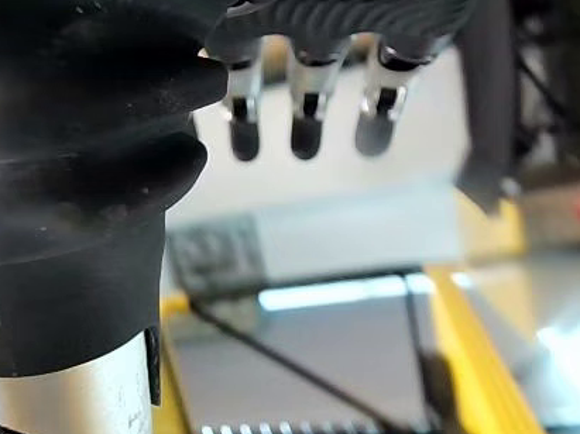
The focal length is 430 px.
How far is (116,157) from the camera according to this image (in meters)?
0.061

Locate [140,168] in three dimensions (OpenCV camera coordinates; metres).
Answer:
(-0.023, -0.007, 0.063)

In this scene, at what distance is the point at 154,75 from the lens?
0.059m

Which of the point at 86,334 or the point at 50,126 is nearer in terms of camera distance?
the point at 50,126

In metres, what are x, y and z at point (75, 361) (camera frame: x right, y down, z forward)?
(-0.038, 0.025, 0.073)

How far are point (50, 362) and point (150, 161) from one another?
0.039 m

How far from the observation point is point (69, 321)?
2.72 inches

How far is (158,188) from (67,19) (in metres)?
0.027

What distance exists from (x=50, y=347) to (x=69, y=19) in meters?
0.053

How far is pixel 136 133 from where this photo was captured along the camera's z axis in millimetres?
61

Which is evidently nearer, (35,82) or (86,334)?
(35,82)

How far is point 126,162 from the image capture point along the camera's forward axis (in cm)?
6.2

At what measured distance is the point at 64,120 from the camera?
5.0 cm

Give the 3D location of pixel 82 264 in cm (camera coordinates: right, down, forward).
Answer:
(-3.3, 0.8, 6.6)

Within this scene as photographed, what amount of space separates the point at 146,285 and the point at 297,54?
0.090m

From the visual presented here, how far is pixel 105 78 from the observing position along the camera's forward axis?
52 mm

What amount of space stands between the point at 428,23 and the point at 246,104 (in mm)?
80

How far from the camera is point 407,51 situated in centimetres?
12.4

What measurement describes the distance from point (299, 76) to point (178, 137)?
0.104 meters

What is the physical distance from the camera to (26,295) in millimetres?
62
